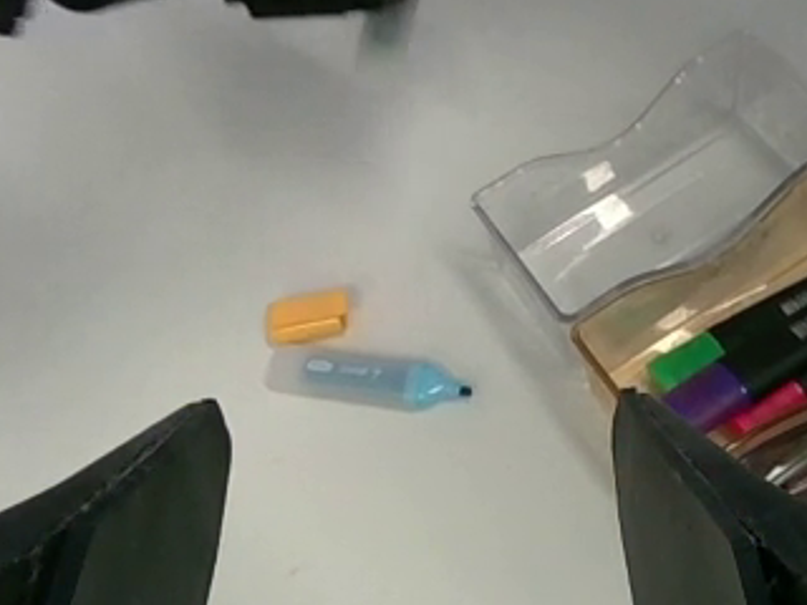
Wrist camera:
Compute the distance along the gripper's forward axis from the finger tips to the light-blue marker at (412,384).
Around 19.2 cm to go.
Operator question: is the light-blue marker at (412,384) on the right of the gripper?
no
